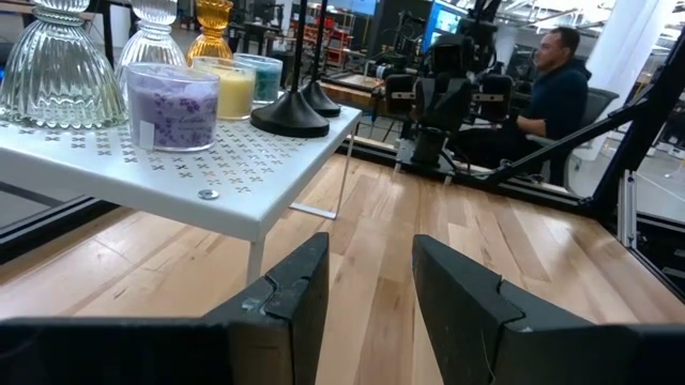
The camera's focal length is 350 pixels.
In photo terms, if a rope tied to the purple candle jar at (172, 91) is pulled rightwards, does the purple candle jar at (172, 91) move toward the centre or away from the centre? Format: JSON

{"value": "toward the centre"}

If the robot's leftward approach in the camera view was meant to end in line with the purple candle jar at (172, 91), which error did it make, stopped short or overshot? Format: JSON

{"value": "stopped short"}

